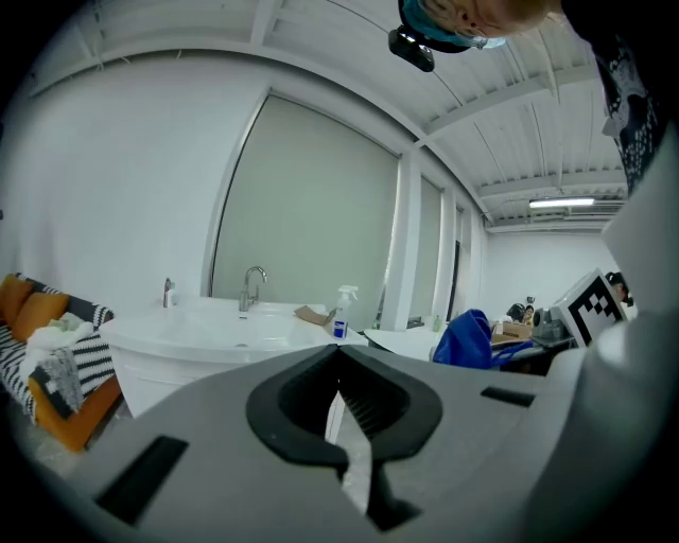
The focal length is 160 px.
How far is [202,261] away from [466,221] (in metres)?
3.895

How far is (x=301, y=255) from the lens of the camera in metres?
1.174

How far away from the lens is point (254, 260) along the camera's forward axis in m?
1.007

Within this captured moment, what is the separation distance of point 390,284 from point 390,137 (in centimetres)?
170.8

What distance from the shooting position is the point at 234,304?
78.2 centimetres

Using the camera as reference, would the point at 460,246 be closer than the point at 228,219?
No

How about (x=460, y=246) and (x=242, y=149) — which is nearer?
(x=242, y=149)

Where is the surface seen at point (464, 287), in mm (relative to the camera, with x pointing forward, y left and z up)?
(2478, -2306, -355)

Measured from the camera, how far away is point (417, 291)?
1.969 m

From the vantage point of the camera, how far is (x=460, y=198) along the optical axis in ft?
7.726

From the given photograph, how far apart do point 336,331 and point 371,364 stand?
64.1 cm

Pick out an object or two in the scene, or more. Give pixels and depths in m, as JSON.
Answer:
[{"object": "sink cabinet", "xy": [201, 338], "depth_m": 0.427}]

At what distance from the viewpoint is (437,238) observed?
218.5 cm

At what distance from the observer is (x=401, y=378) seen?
0.060 meters

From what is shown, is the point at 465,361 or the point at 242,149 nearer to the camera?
the point at 465,361

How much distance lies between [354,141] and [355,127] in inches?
7.87

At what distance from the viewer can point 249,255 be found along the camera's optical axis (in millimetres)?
991

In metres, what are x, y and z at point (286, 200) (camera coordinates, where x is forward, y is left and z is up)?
(1.090, 0.379, 0.499)
